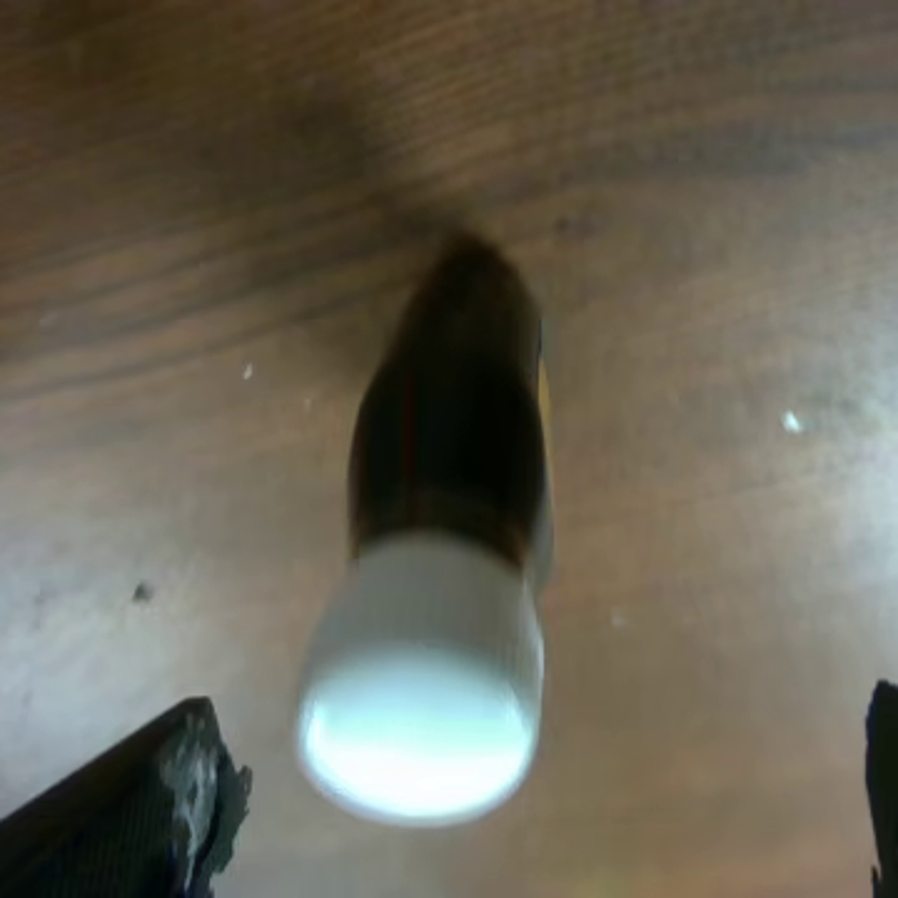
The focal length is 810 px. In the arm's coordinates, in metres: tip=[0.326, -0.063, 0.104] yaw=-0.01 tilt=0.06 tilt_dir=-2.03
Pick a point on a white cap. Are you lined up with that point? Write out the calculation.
White cap: at (422, 677)
Going straight down, the gripper lands at: (509, 743)
Gap right in the image ≈ -0.010 m
Gap up in the image ≈ 0.008 m
Image right, in the arm's axes = (cos(yaw), sin(yaw)) = (cos(-0.01), sin(-0.01)) = (1.000, -0.010)
Image up, in the arm's axes = (-sin(yaw), cos(yaw)) = (0.010, 1.000)
Move = gap right × image right + gap up × image up = -0.010 × (1.000, -0.010) + 0.008 × (0.010, 1.000) = (-0.010, 0.008) m
Target = tip + move = (0.326, -0.063) + (-0.010, 0.008) = (0.316, -0.055) m
Distance to move = √((-0.010)² + 0.008²) = 0.013 m
Lined up (within 0.02 m)? 0.013 < 0.02, so yes
